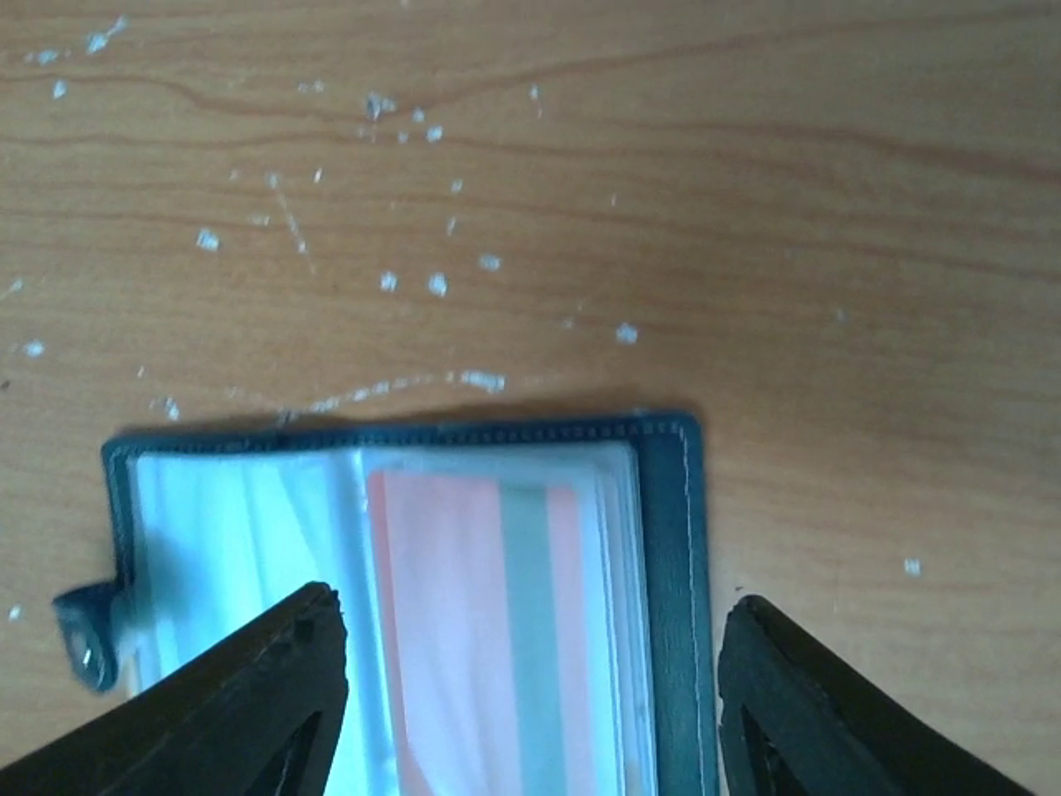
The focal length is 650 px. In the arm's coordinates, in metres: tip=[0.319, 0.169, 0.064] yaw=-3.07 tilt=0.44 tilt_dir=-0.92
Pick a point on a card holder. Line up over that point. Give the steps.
Card holder: at (518, 564)
Where the gripper would land: (592, 527)
Error right in the image ≈ -0.016 m
Error up in the image ≈ -0.009 m
Image right, in the arm's axes = (cos(yaw), sin(yaw)) = (cos(-3.07), sin(-3.07)) = (-0.997, -0.072)
Image up, in the arm's axes = (-sin(yaw), cos(yaw)) = (0.072, -0.997)
Move = error right × image right + error up × image up = -0.016 × (-0.997, -0.072) + (-0.009) × (0.072, -0.997) = (0.015, 0.010) m
Target = tip + move = (0.319, 0.169) + (0.015, 0.010) = (0.334, 0.179) m
Distance to move = √(0.015² + 0.010²) = 0.018 m
Lined up before the move (within 0.02 m)? 0.018 < 0.02, so yes
